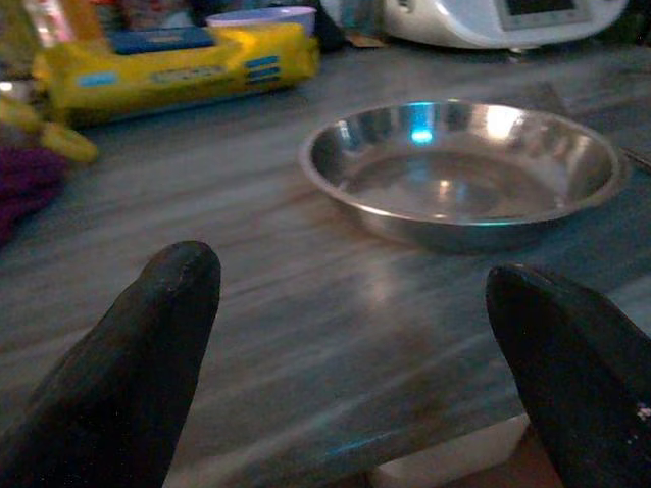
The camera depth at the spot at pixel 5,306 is 17.8 centimetres.
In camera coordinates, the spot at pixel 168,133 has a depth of 33.5 centimetres.
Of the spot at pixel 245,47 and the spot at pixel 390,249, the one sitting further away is the spot at pixel 245,47.
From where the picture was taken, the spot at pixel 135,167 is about 28.6 centimetres away.
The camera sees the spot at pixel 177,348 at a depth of 7.5 centimetres.
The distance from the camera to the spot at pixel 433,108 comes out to 24.7 centimetres.
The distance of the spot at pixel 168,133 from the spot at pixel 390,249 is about 23.3 centimetres.
